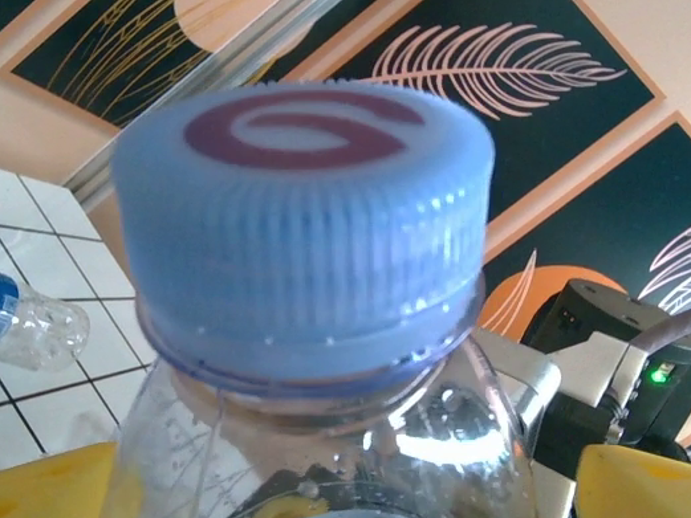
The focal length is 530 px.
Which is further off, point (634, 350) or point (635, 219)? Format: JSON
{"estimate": "point (635, 219)"}

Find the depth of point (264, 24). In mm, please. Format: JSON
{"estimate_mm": 754}

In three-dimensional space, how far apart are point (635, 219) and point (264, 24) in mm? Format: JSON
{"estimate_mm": 576}

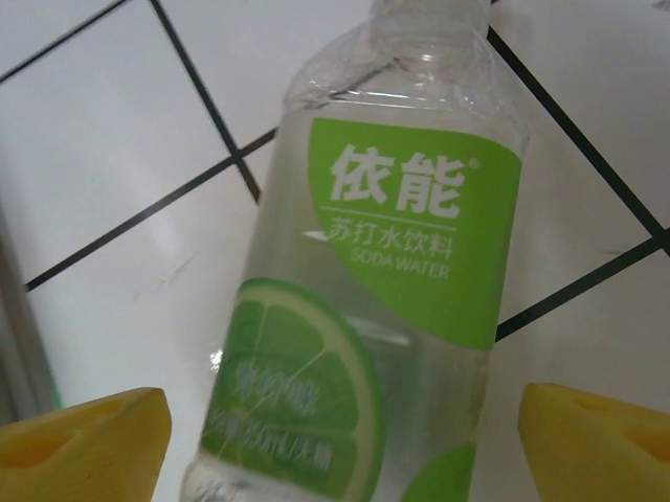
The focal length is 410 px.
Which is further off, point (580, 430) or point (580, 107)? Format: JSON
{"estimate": "point (580, 107)"}

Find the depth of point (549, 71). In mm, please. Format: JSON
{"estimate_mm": 137}

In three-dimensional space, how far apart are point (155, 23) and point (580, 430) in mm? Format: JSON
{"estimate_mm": 206}

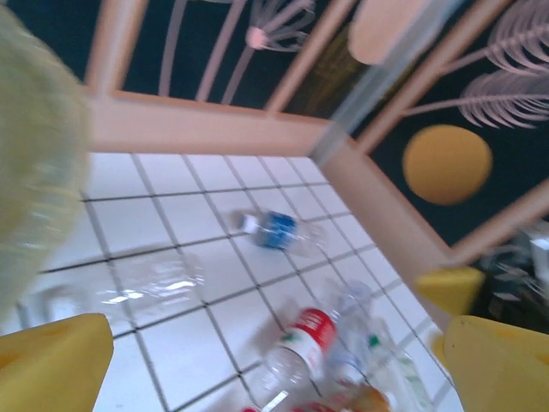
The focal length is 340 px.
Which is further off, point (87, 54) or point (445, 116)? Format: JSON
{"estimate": "point (445, 116)"}

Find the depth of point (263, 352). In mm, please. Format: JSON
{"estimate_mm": 468}

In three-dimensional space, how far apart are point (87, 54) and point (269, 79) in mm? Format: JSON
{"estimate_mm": 319}

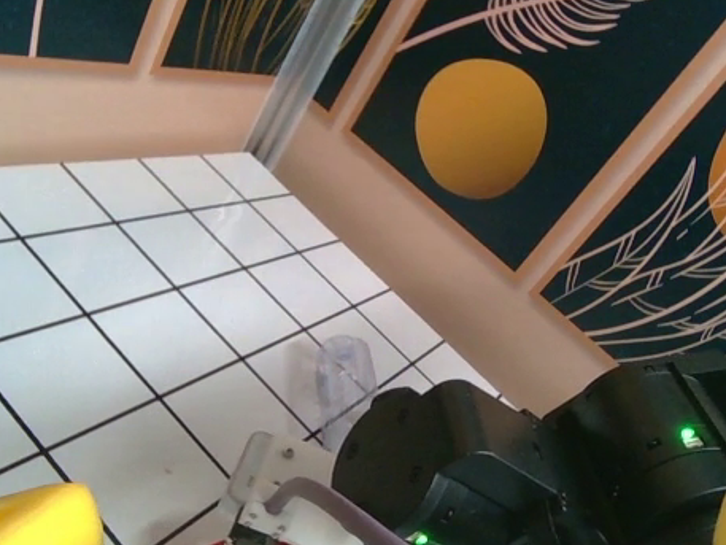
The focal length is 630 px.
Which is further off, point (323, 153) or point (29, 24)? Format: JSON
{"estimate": "point (323, 153)"}

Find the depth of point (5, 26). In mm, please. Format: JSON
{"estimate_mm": 557}

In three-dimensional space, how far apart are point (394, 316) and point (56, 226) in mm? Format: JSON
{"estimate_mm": 393}

